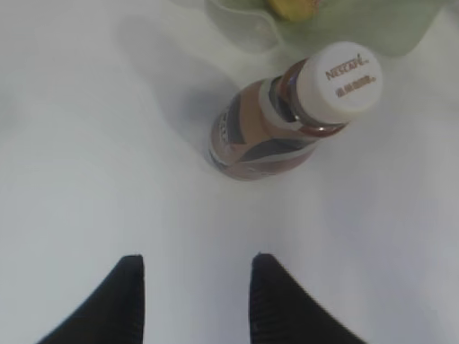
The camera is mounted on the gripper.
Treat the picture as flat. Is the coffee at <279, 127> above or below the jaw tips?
above
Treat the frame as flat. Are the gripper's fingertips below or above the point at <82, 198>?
below
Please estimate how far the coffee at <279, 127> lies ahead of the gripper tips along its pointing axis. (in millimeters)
114 mm
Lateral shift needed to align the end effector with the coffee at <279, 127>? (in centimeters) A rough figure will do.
4 cm right
